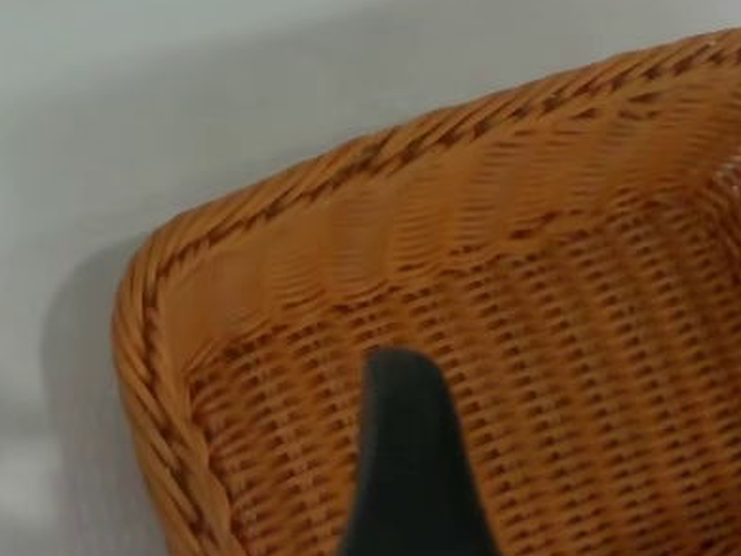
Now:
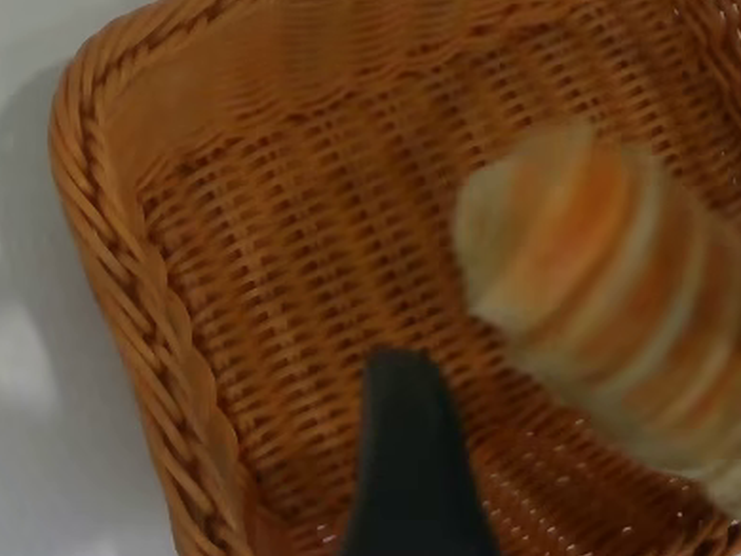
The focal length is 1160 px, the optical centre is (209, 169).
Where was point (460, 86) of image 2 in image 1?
[500, 286]
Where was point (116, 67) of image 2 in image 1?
[179, 259]
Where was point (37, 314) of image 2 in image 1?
[79, 489]
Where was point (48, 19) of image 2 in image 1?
[110, 201]
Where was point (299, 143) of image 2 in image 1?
[342, 333]
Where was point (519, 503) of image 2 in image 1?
out of view
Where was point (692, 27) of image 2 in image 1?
[726, 242]
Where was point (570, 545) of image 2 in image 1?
out of view
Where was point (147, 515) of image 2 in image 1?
out of view
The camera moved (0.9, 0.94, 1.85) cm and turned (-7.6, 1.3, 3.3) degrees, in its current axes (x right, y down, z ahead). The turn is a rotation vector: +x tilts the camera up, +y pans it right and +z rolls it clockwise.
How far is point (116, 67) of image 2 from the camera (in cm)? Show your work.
In image 1: (179, 259)
Lens distortion: small
Without the rotation = (179, 259) rotated by (7.6, -1.3, -3.3) degrees = (153, 107)
Shift in y = 107 - 67 = 40 px
Pixels from centre = 107 - 169 = -62 px
Depth = (focal length * move down - pixels from centre * move ahead) / shift = (1160 * 0.94 - (-62) * 1.85) / 40 = (1090.4 - (-114.7)) / 40 = 1205.1 / 40 = 30.1 cm
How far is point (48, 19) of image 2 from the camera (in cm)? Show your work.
In image 1: (110, 201)
Lens distortion: small
Without the rotation = (110, 201) rotated by (7.6, -1.3, -3.3) degrees = (80, 53)
Shift in y = 53 - 19 = 34 px
Pixels from centre = 53 - 169 = -116 px
Depth = (focal length * move down - pixels from centre * move ahead) / shift = (1160 * 0.94 - (-116) * 1.85) / 34 = (1090.4 - (-214.6)) / 34 = 1305 / 34 = 38.4 cm
